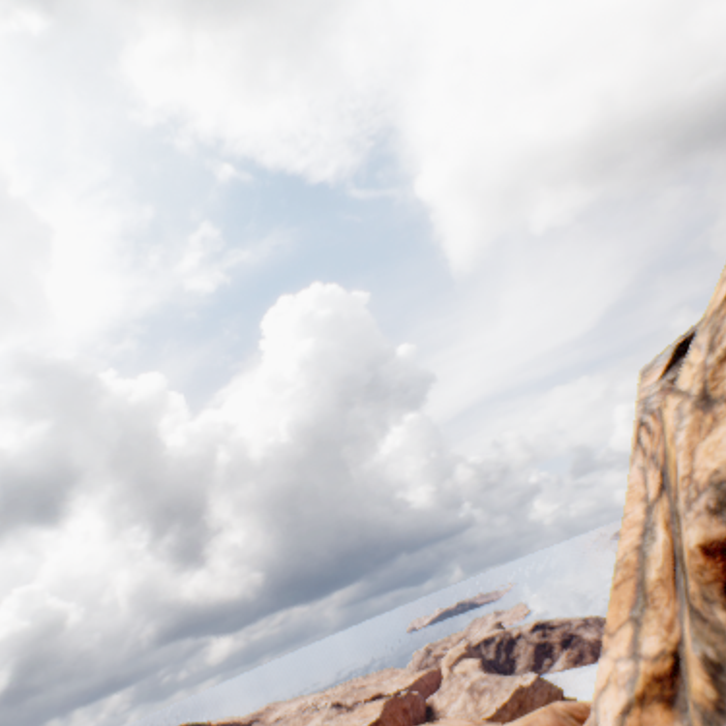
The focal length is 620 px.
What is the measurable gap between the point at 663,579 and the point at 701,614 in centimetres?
145

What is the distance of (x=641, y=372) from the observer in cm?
1127

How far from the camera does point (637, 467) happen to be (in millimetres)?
8716

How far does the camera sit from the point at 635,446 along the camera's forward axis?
8994 millimetres

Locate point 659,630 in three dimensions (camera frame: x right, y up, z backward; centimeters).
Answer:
(308, -290, -696)

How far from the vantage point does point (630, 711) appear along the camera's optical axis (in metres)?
6.81

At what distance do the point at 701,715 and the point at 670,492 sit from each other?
2.19 meters

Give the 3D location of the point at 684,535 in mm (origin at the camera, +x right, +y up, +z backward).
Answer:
(2982, -1681, -6295)

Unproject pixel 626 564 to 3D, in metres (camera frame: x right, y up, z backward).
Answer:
(3.14, -2.53, -8.01)

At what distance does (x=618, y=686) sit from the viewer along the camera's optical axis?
7.15 metres

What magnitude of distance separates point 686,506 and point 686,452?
59 cm

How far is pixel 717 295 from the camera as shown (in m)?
7.35

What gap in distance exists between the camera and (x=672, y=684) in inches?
254

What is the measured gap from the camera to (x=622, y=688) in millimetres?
7077
